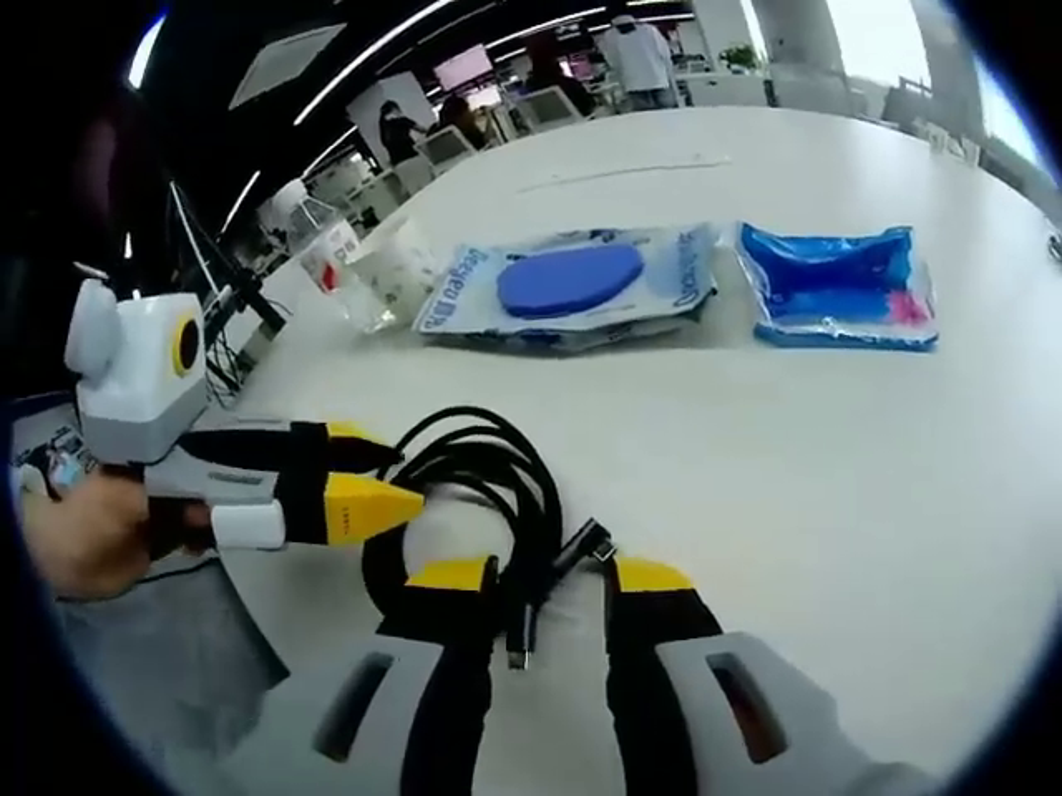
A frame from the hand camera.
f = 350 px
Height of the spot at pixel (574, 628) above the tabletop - 0 centimeters
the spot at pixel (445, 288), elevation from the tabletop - 2 centimeters
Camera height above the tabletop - 14 centimeters
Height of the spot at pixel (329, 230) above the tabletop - 11 centimeters
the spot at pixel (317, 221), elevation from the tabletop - 13 centimeters
